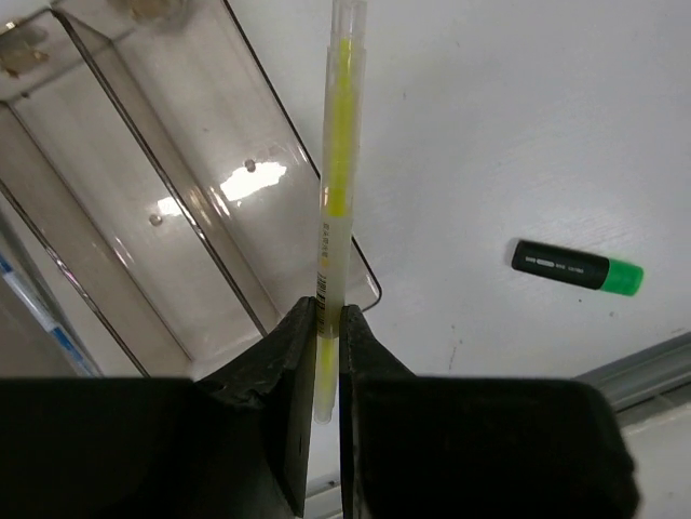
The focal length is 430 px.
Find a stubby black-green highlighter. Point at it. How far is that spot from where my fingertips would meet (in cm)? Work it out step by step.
Where the fingertips would meet: pixel (328, 311), depth ≈ 14.9 cm
Stubby black-green highlighter: pixel (578, 268), depth ≈ 32.8 cm
Ahead = object depth - fingertip depth = 32.8 - 14.9 = 17.9 cm
Right of the fingertips ≈ 18.7 cm
Down from the fingertips ≈ -1.3 cm
Straight-line distance = sqrt(ahead^2 + right^2 + down^2) = sqrt(17.9^2 + 18.7^2 + (-1.3)^2) = 25.9 cm
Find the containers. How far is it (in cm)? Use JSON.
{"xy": [206, 233], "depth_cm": 30.7}
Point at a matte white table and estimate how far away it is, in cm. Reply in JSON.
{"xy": [517, 108], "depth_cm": 30.8}
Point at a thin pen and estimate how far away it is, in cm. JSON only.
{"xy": [338, 162], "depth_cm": 11.9}
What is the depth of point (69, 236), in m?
0.296
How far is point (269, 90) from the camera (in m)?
0.288
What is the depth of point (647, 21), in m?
0.302
